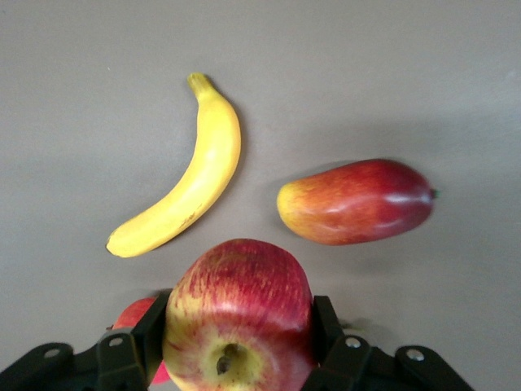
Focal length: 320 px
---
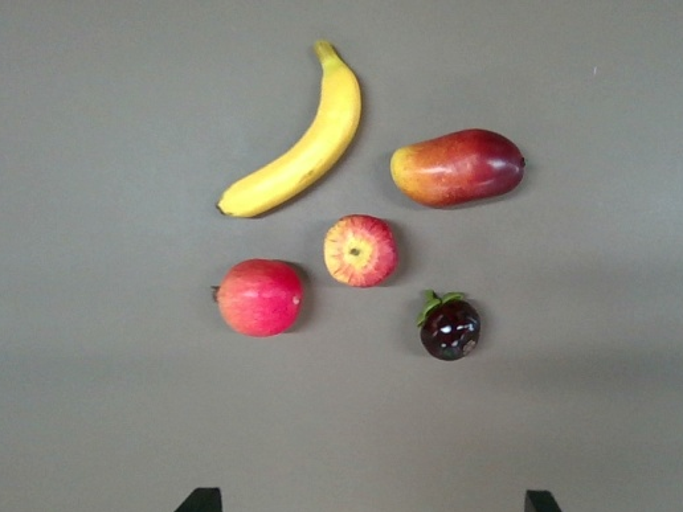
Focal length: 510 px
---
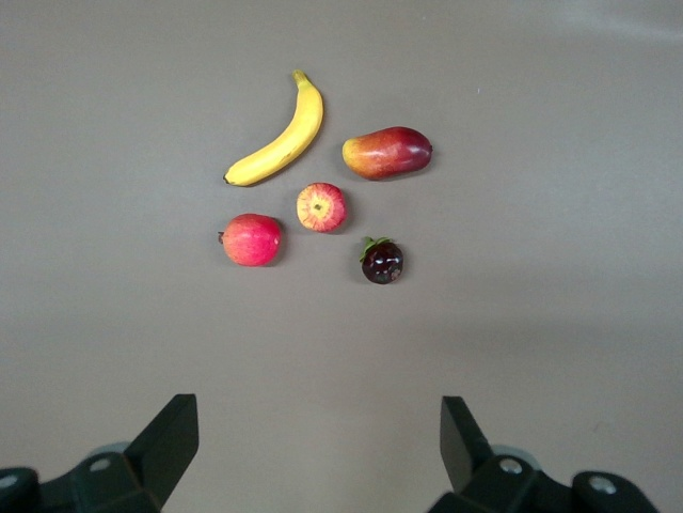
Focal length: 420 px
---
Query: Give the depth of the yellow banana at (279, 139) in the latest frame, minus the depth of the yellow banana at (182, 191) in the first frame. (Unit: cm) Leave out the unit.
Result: 31.0
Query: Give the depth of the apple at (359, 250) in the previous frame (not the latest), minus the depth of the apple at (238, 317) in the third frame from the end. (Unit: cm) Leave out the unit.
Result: 34.1
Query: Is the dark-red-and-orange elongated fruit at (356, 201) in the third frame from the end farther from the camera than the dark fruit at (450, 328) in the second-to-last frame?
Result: no
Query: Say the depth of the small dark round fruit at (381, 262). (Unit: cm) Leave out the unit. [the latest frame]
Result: 56.7
